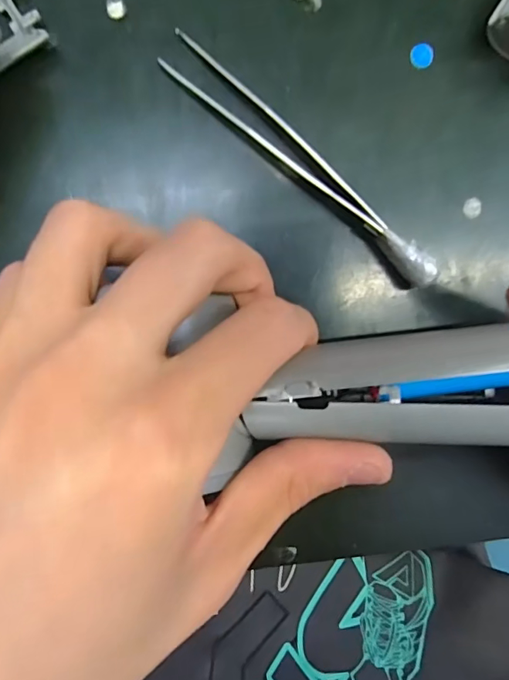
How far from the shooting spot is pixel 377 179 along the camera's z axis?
176 millimetres

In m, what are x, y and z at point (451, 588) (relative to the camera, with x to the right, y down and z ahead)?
(0.128, 0.160, 0.299)

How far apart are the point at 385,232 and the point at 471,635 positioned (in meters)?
0.259

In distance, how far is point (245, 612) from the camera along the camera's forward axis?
273mm

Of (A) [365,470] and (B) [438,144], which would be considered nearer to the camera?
(A) [365,470]

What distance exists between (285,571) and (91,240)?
0.254 meters

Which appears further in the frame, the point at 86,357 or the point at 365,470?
the point at 365,470

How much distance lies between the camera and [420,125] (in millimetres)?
174

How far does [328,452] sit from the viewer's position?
0.408 ft

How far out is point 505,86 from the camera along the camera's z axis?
177 mm

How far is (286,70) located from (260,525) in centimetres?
15.5

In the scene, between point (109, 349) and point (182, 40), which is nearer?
point (109, 349)

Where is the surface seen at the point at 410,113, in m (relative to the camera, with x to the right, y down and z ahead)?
(0.059, -0.085, 0.174)

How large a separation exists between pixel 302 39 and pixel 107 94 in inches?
2.93

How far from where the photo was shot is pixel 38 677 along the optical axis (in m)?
0.089

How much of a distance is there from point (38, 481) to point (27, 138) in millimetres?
139

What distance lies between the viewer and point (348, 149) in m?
0.175

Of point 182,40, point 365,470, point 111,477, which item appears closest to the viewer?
point 111,477

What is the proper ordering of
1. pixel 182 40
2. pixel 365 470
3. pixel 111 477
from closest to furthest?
pixel 111 477, pixel 365 470, pixel 182 40

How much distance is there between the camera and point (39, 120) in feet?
0.561

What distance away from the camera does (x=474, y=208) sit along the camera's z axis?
0.575 ft

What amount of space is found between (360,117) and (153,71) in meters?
0.078

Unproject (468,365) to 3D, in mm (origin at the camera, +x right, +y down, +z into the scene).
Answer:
(64, 8, 138)
